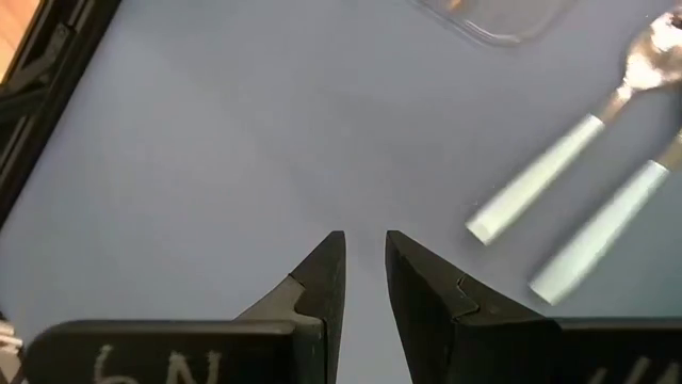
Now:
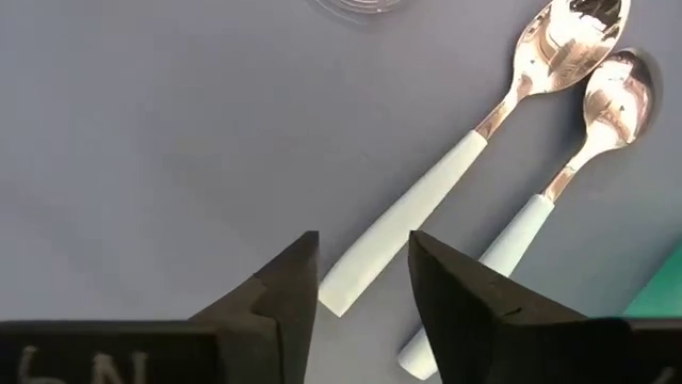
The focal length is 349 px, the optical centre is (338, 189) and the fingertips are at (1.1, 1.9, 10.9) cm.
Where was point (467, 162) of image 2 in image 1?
[585, 140]
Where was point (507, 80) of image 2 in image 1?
[621, 78]
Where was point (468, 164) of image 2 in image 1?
[586, 141]
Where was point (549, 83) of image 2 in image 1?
[658, 80]
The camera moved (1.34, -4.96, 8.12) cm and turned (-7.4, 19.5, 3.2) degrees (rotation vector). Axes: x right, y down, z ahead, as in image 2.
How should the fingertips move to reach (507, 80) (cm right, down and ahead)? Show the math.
In image 1: (621, 78)
Lens distortion: too large to triangulate
Estimated depth ~ 13.5 cm
Right of the camera = (x - centre x) * depth / focal length = (507 - 338) * 13.5 / 349 = 6.5 cm
Down from the camera = (y - centre y) * depth / focal length = (80 - 189) * 13.5 / 349 = -4.2 cm
Offset = (right, down, depth) - fingertips = (6.5, -4.2, 13.5) - (1.1, 1.9, 10.9) = (5.4, -6.1, 2.6) cm
Between the fingers? no
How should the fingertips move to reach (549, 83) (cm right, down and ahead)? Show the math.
In image 1: (658, 80)
Lens distortion: small
Corrected for the turn = (658, 80) rotated by (7.4, -19.5, -3.2) degrees = (489, 44)
Shift in x = 489 - 549 = -60 px
Pixels from centre = 489 - 338 = 151 px
Depth = (focal length * move right - pixels from centre * move ahead) / shift = (349 * 1.34 - 151 * 8.12) / (-60) = (467.66 - 1226.12) / (-60) = -758.46 / (-60) = 12.6 cm
Right of the camera = (x - centre x) * depth / focal length = (549 - 338) * 12.6 / 349 = 7.6 cm
Down from the camera = (y - centre y) * depth / focal length = (83 - 189) * 12.6 / 349 = -3.8 cm
Offset = (right, down, depth) - fingertips = (7.6, -3.8, 12.6) - (1.1, 1.9, 10.9) = (6.5, -5.7, 1.7) cm
Between the fingers? no
